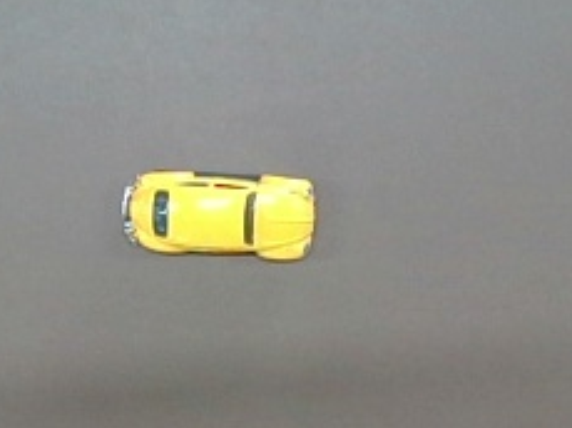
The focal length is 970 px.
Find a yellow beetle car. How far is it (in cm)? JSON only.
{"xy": [175, 210], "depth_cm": 53.6}
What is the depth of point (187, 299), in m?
0.578
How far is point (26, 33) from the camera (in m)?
0.542
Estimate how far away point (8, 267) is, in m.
0.571
